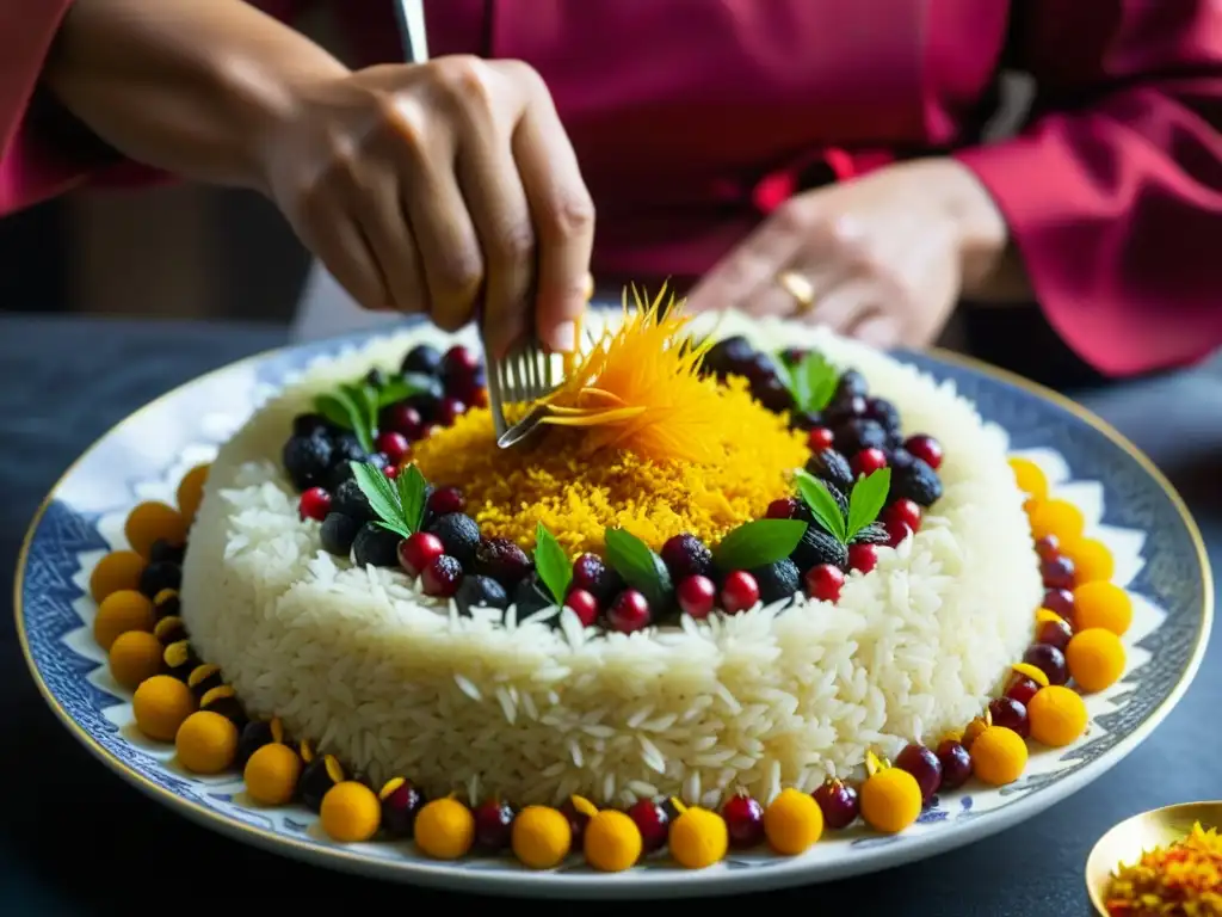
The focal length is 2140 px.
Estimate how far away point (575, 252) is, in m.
0.681
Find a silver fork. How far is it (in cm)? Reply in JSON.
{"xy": [519, 389], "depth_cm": 70.3}
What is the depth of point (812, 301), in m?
0.908
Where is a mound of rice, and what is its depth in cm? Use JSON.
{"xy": [615, 682], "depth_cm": 60.7}
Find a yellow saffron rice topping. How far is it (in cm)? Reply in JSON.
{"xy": [625, 448], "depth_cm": 68.4}
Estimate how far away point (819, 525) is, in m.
0.657
